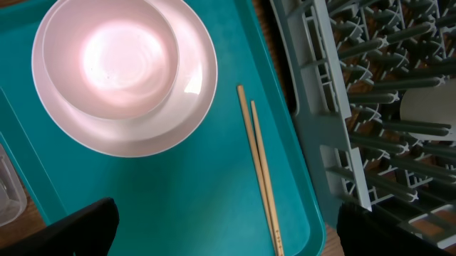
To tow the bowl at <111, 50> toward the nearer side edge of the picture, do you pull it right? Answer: no
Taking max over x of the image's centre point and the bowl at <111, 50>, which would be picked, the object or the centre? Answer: the centre
